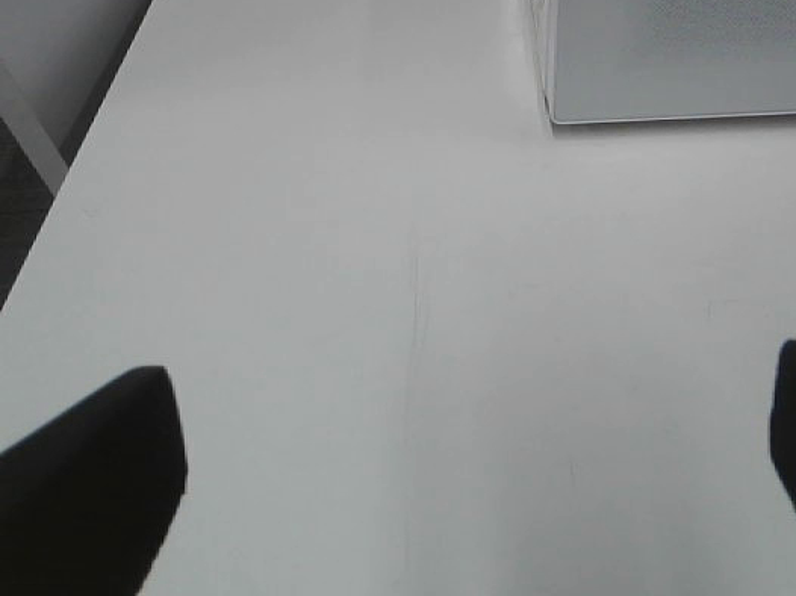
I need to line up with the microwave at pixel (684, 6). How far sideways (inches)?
right by 5.1 in
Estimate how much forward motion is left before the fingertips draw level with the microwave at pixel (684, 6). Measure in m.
approximately 0.373 m
